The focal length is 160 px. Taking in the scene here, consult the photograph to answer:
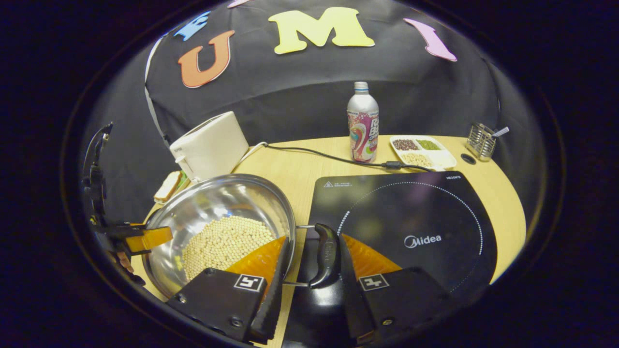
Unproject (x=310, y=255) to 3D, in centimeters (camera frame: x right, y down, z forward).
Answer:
(0.0, 9.6, 14.9)

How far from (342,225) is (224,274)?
0.148 metres

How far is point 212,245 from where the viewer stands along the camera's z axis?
0.195 meters

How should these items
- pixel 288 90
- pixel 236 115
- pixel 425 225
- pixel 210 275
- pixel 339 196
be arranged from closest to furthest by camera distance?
pixel 210 275
pixel 425 225
pixel 339 196
pixel 288 90
pixel 236 115

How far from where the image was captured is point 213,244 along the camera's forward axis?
19.7 centimetres

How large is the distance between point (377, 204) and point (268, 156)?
0.354 metres

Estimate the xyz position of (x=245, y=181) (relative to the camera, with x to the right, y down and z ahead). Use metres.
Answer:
(-0.107, 0.008, 0.240)

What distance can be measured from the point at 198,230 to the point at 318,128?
532 mm

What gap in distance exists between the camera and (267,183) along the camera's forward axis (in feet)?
0.708

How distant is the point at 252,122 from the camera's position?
54.7 centimetres

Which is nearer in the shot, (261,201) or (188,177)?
(261,201)

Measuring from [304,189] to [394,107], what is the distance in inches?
18.94

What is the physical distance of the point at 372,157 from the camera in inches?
13.02

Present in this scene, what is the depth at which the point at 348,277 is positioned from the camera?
0.074 m

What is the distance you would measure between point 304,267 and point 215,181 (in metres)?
0.223

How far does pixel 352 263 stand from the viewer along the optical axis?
0.089 metres

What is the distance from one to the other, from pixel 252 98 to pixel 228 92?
109 mm

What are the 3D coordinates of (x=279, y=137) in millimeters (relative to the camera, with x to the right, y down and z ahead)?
(-123, -184, 594)

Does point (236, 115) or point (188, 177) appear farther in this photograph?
point (236, 115)

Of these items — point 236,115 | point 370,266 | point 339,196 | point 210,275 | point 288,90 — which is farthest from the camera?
point 236,115

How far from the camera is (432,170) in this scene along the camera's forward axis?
0.264 metres

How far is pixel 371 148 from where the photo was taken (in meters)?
0.314

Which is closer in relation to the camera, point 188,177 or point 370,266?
point 370,266
